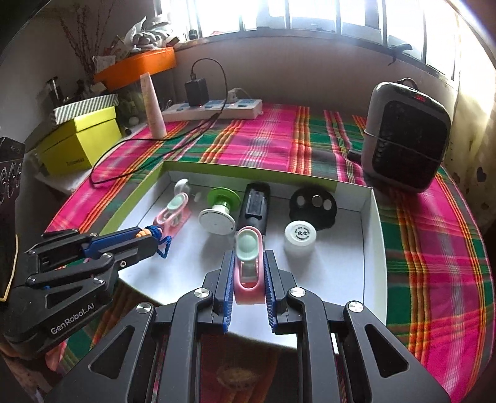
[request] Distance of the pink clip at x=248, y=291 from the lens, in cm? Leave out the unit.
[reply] 9.8
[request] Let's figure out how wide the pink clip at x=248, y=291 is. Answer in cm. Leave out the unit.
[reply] 1.7
